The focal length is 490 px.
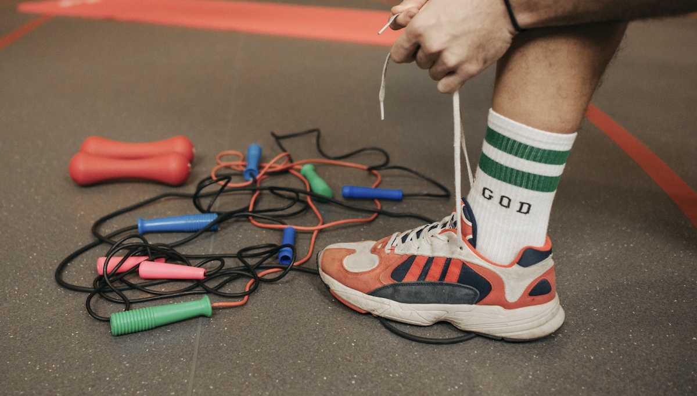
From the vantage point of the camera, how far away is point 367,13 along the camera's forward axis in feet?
10.1

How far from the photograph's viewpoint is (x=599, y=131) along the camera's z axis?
4.99ft

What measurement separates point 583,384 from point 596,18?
0.49 meters

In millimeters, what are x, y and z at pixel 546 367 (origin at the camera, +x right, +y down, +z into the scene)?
(291, 249, 718)

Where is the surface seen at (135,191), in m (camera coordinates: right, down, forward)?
(-0.51, -0.02, 1.15)

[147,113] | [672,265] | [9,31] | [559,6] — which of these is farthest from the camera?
[9,31]

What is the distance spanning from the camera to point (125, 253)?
0.96 m

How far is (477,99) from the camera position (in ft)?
5.64

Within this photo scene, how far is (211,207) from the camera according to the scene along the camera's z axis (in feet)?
3.66

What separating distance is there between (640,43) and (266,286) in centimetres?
251

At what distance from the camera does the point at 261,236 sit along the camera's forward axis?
1007 mm

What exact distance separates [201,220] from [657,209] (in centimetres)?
103

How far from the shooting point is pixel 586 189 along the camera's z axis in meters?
1.20

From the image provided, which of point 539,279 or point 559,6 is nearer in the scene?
point 559,6

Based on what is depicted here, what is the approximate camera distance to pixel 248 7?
3.07 m

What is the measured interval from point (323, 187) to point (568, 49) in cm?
64

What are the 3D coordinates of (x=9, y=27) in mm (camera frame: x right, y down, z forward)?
(-1694, -849, 2432)

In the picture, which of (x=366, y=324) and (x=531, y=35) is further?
(x=366, y=324)

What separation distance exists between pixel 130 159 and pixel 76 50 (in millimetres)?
1275

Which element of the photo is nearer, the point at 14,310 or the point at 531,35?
the point at 531,35

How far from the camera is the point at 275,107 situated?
5.38 feet

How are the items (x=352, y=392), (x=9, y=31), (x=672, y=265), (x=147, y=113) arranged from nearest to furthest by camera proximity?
1. (x=352, y=392)
2. (x=672, y=265)
3. (x=147, y=113)
4. (x=9, y=31)

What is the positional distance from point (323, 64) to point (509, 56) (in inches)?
59.6
